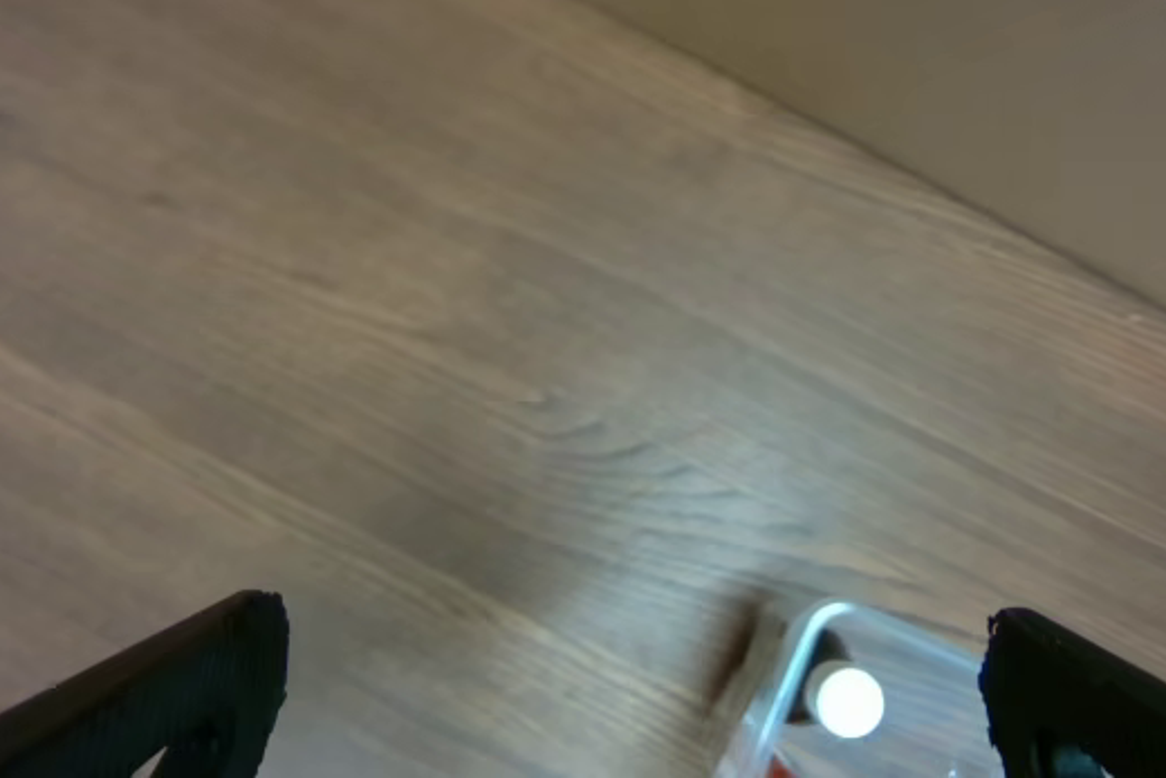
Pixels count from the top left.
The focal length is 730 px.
Edge to edge, the white cap at (841, 687) spans 0.035 m.
